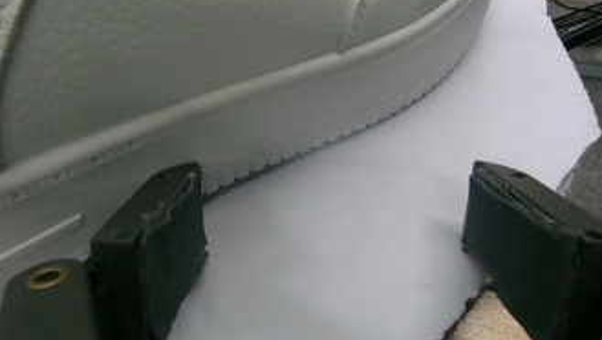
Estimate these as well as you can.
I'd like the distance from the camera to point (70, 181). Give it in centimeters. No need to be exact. 8 centimeters
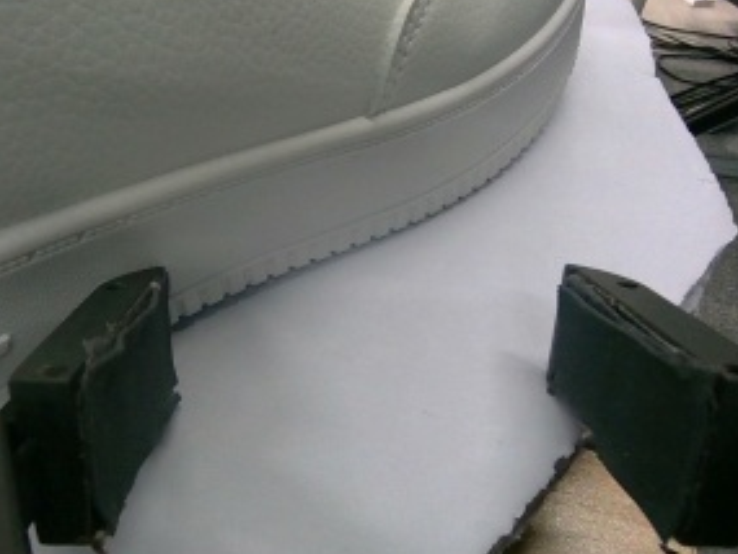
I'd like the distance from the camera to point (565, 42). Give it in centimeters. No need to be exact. 16 centimeters
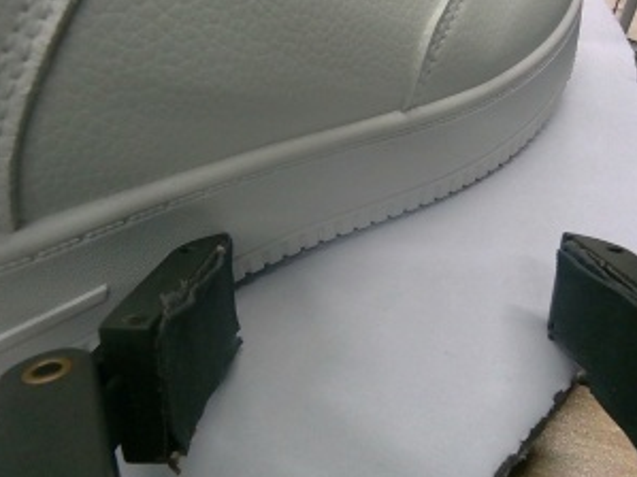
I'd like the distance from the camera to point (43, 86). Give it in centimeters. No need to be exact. 7 centimeters
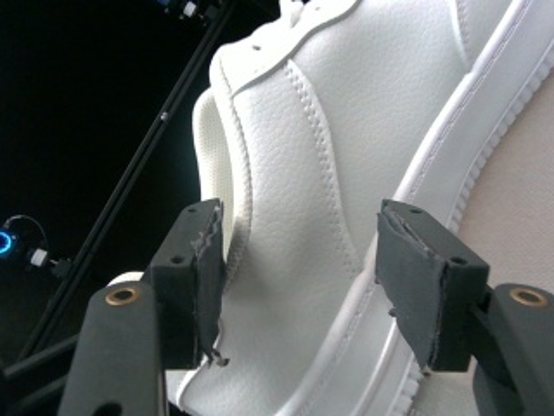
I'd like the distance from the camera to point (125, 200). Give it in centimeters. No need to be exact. 111 centimeters
